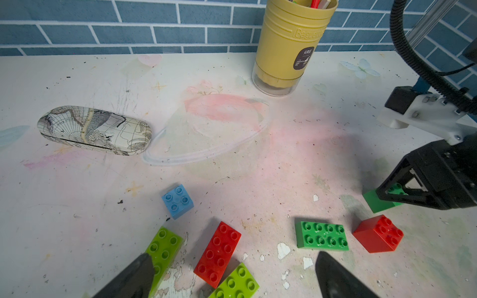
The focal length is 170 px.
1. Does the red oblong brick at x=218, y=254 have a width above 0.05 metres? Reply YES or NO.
NO
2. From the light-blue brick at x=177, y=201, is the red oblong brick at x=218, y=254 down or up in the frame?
Down
